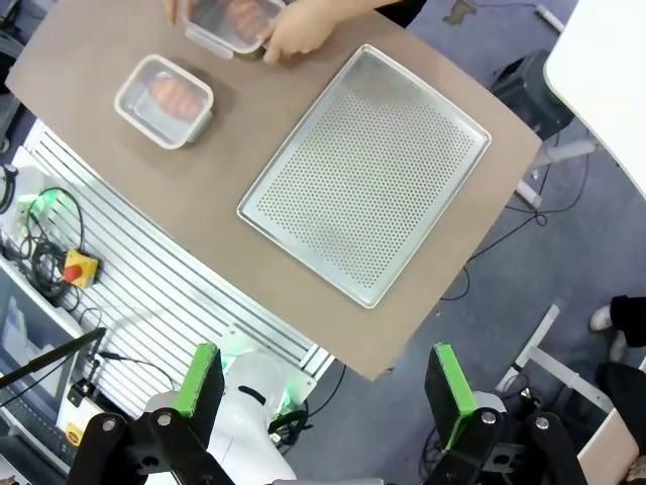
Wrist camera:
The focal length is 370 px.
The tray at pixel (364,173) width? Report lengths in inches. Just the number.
12.1

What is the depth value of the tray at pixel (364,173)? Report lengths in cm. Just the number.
64.7

